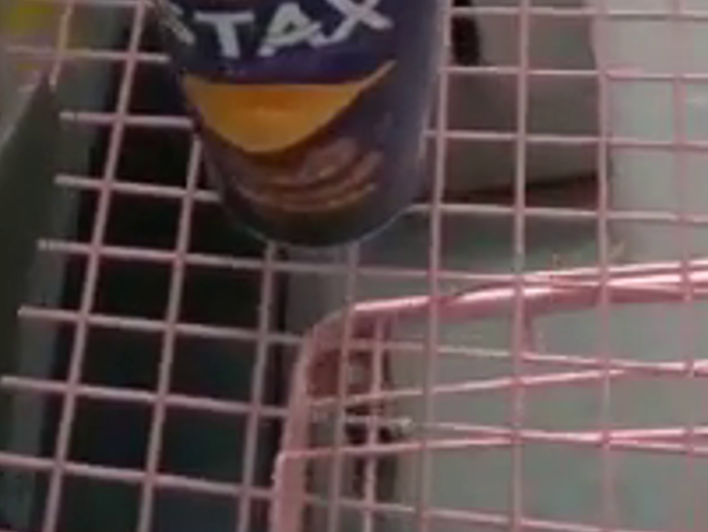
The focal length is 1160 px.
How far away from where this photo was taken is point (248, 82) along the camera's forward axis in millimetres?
252

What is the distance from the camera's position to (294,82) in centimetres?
25.2

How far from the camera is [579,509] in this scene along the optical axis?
0.892m

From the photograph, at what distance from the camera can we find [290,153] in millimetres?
284

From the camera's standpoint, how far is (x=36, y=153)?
4.62 inches

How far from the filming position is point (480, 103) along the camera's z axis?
0.983 meters

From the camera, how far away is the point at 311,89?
0.843 feet

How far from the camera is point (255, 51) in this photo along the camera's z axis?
0.240m
